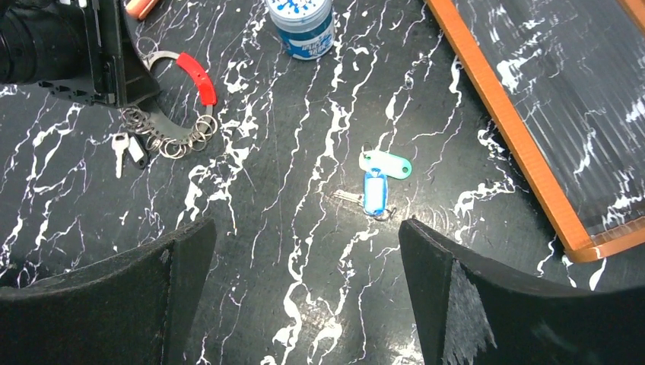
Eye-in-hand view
<question>Which would be closer to the fingertips, the blue-tagged key located at (x=375, y=197) or the small metal key located at (x=119, y=138)?</question>
<answer>In the comparison of the blue-tagged key located at (x=375, y=197) and the small metal key located at (x=119, y=138), the gripper's nearest is the blue-tagged key.</answer>
